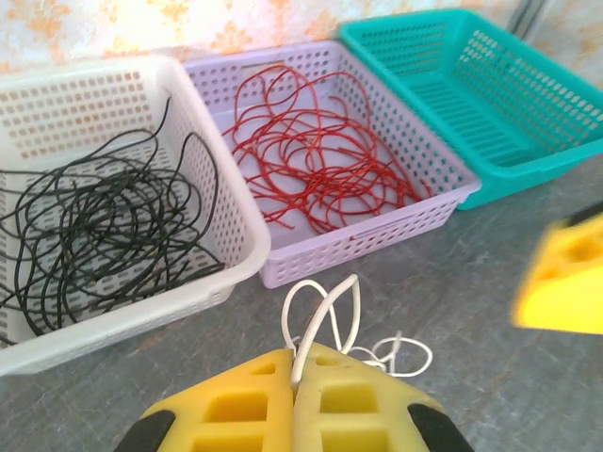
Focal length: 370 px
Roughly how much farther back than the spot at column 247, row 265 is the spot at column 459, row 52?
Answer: about 0.354 m
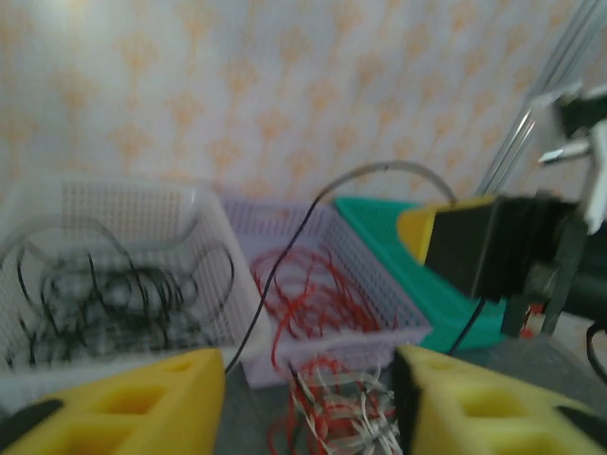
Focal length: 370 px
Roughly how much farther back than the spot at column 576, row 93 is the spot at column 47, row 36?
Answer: about 0.273 m
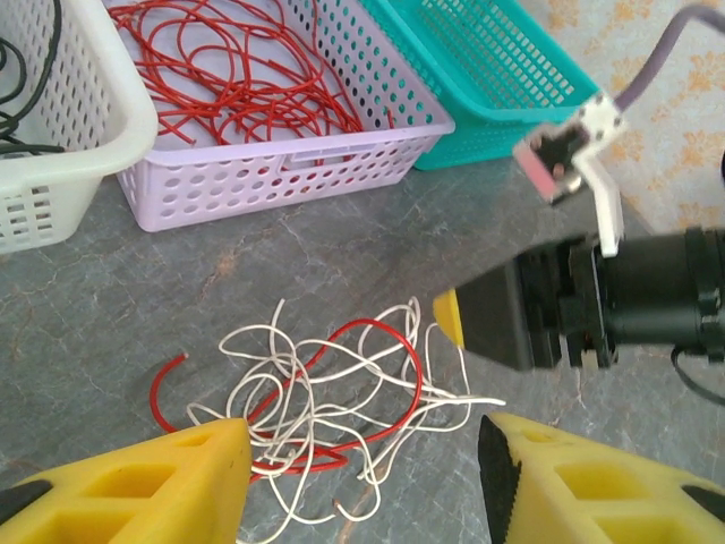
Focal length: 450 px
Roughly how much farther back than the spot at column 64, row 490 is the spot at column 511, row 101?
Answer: about 0.495 m
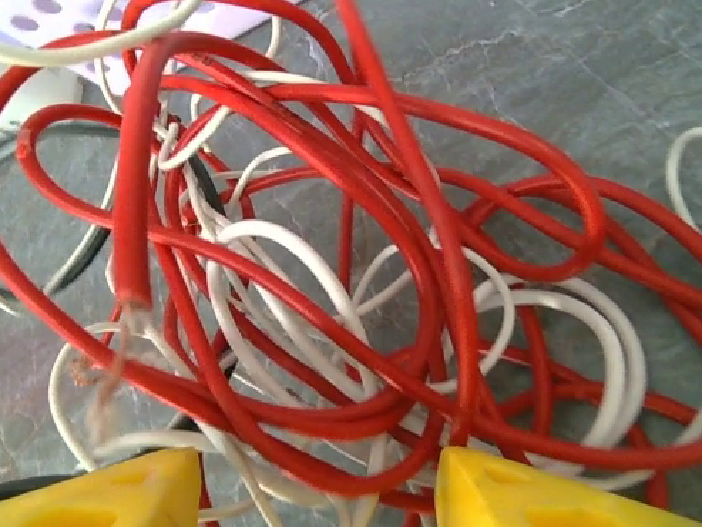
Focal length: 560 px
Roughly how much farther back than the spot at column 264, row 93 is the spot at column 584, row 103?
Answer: about 0.026 m
